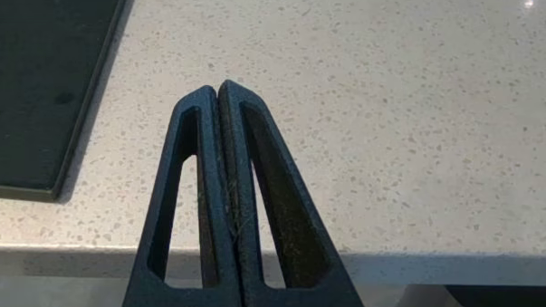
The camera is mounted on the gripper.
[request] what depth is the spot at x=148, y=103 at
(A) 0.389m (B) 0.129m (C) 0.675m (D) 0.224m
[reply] A
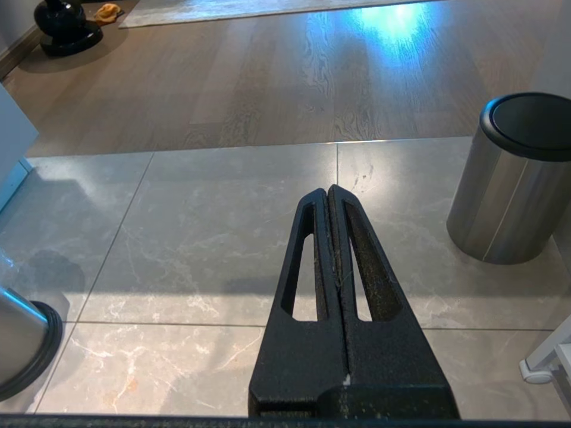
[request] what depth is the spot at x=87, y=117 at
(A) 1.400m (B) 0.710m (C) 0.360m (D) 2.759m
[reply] A
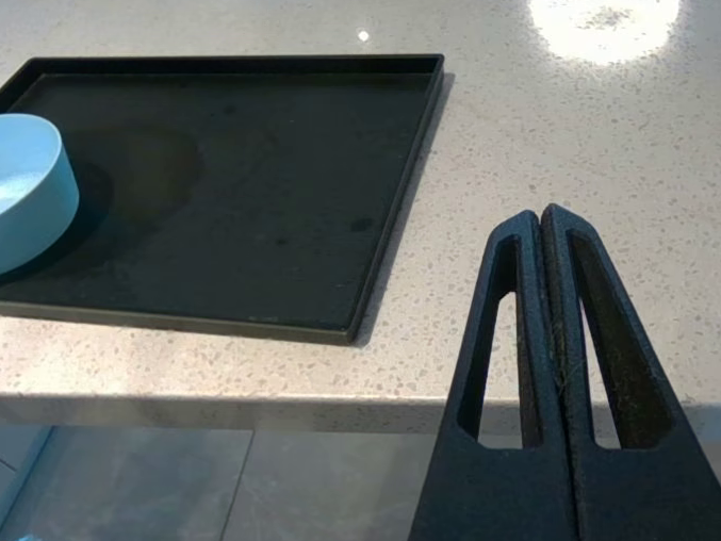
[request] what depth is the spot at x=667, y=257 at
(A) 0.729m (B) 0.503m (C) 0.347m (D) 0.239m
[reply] C
